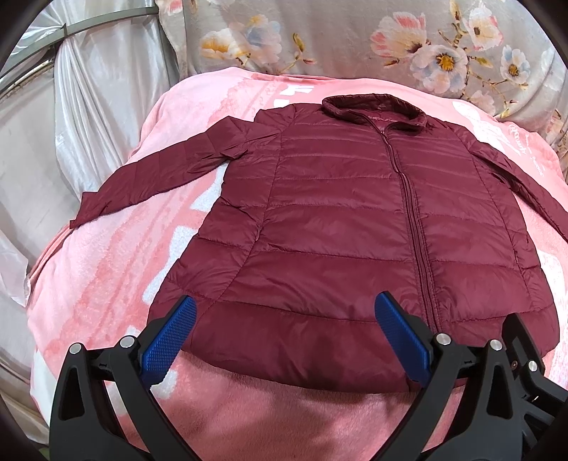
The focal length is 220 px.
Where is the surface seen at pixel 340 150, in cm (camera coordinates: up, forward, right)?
(12.8, 32.7, 9.1)

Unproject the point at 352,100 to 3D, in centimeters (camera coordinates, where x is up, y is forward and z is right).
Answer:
(30.4, 43.1, 16.1)

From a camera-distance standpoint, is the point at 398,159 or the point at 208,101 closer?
the point at 398,159

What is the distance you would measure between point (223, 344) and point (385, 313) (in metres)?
0.118

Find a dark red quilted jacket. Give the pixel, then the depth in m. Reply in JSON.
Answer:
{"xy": [337, 227], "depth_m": 0.220}

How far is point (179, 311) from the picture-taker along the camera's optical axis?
0.292 feet

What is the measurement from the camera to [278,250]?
21.5cm

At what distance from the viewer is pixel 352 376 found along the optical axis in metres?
0.120

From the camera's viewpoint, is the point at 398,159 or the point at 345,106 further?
the point at 345,106

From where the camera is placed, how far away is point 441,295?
0.501 ft

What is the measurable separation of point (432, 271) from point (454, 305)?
0.137 feet

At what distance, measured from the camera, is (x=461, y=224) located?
7.90 inches

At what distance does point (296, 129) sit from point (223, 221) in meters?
0.243

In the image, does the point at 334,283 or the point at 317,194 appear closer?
the point at 334,283

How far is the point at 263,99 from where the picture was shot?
20.77 inches

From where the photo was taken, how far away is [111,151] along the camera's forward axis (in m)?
0.418

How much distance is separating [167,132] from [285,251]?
19.41 inches

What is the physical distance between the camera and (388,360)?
12.3 centimetres
